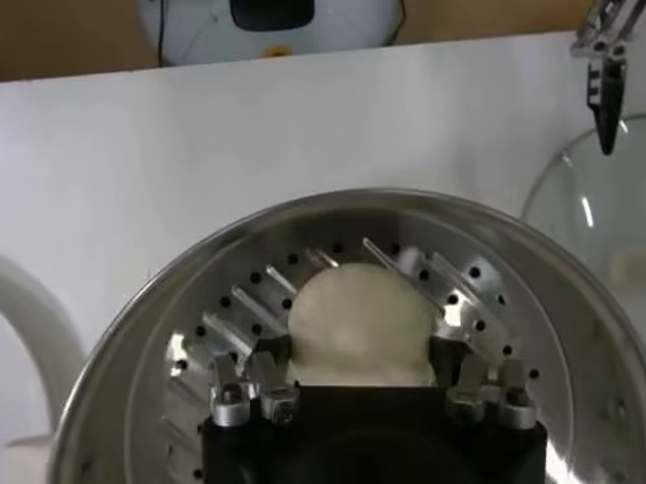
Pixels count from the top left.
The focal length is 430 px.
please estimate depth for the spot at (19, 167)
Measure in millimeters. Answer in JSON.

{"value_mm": 388}

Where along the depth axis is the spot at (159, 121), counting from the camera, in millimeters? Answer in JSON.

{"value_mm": 393}

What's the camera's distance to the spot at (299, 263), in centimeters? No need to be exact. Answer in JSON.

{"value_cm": 26}

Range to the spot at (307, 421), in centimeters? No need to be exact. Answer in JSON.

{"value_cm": 14}

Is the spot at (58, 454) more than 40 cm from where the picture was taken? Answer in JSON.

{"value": false}

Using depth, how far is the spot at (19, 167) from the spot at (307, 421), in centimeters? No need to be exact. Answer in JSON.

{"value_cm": 38}

